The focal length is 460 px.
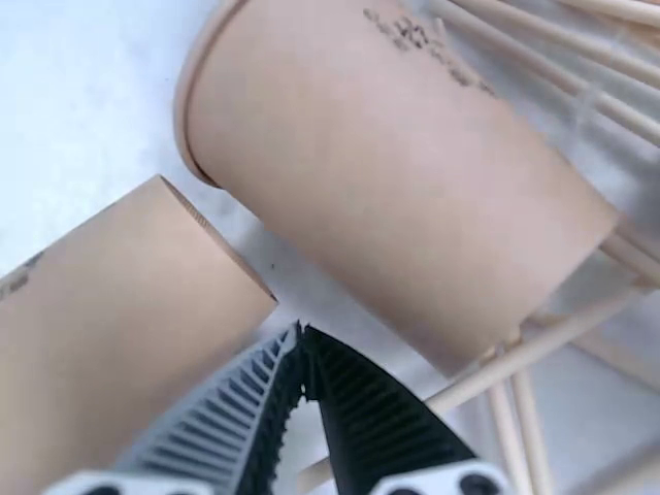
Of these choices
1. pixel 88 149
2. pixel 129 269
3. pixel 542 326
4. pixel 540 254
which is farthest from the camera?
pixel 88 149

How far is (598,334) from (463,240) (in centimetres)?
7.0

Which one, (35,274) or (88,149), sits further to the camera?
(88,149)

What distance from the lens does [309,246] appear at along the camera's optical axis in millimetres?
102

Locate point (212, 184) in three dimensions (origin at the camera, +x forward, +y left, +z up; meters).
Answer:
(0.125, 0.031, 0.017)

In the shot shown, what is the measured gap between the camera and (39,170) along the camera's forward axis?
0.18 m

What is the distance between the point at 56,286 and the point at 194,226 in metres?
0.03

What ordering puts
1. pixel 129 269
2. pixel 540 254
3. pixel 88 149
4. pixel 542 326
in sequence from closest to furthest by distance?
1. pixel 540 254
2. pixel 129 269
3. pixel 542 326
4. pixel 88 149

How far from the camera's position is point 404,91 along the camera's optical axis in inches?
3.56

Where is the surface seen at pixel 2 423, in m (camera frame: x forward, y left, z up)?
(0.100, 0.071, -0.038)

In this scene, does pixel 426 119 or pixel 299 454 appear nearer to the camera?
pixel 426 119

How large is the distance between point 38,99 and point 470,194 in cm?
18.8

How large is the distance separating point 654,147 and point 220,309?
0.13 m

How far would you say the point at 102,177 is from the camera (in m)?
0.18

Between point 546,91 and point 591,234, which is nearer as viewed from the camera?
point 591,234

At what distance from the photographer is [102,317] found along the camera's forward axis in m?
0.10

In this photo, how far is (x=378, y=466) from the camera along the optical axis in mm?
83

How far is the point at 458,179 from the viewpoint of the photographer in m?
0.09

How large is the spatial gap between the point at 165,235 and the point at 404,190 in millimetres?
57

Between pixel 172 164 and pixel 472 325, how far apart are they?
0.418 ft

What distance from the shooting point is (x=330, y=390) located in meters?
0.10

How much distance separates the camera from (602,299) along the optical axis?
0.13 metres

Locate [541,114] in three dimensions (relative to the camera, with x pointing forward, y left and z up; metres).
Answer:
(0.143, -0.065, 0.041)
